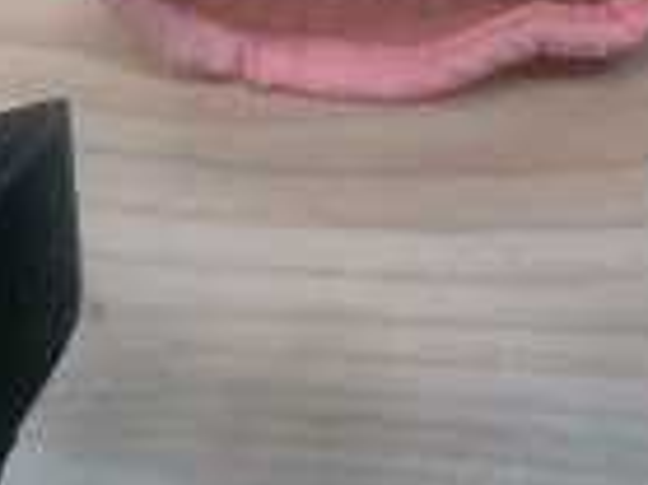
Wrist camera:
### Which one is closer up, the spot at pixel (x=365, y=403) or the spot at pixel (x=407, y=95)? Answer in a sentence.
Between the spot at pixel (x=365, y=403) and the spot at pixel (x=407, y=95), the one that comes first in depth is the spot at pixel (x=365, y=403).

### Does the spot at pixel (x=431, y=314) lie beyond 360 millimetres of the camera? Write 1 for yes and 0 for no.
0

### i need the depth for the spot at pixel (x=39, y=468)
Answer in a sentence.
Seen from the camera, the spot at pixel (x=39, y=468) lies at a depth of 130 millimetres.

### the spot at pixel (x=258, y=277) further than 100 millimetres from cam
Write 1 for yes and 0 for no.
1

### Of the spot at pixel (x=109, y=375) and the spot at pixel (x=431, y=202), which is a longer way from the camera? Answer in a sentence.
Depth comparison of the spot at pixel (x=109, y=375) and the spot at pixel (x=431, y=202): the farther is the spot at pixel (x=431, y=202).

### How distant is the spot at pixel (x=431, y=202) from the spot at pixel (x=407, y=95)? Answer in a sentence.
The estimated distance from the spot at pixel (x=431, y=202) to the spot at pixel (x=407, y=95) is 21 millimetres.

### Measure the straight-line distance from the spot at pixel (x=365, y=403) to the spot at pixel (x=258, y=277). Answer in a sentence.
The direct distance between the spot at pixel (x=365, y=403) and the spot at pixel (x=258, y=277) works out to 25 millimetres.

